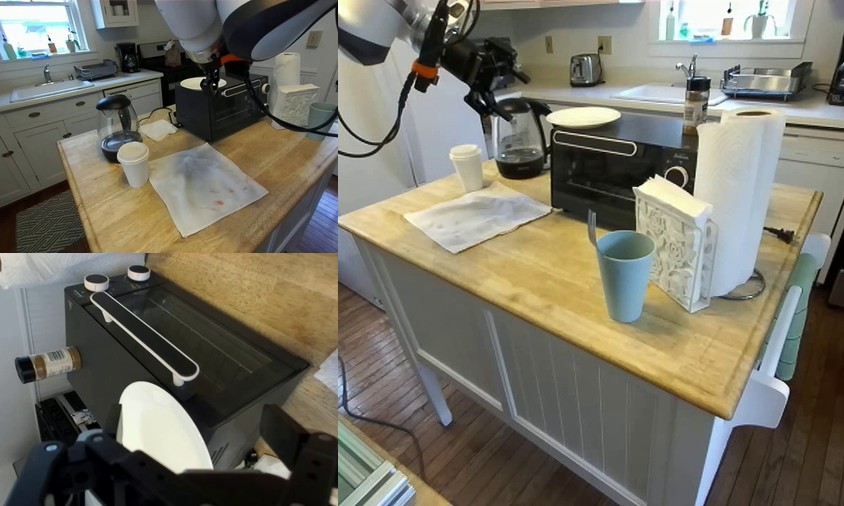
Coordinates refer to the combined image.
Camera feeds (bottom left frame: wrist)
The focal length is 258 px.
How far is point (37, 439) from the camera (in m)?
2.137
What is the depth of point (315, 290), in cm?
32.7
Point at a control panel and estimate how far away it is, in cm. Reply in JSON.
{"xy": [119, 289], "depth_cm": 45.2}
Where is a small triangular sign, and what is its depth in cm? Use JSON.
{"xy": [70, 304], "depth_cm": 43.1}
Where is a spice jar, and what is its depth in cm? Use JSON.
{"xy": [48, 365], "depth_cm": 42.3}
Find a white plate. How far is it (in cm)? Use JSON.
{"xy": [160, 425], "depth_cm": 29.4}
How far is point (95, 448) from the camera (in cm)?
10.9
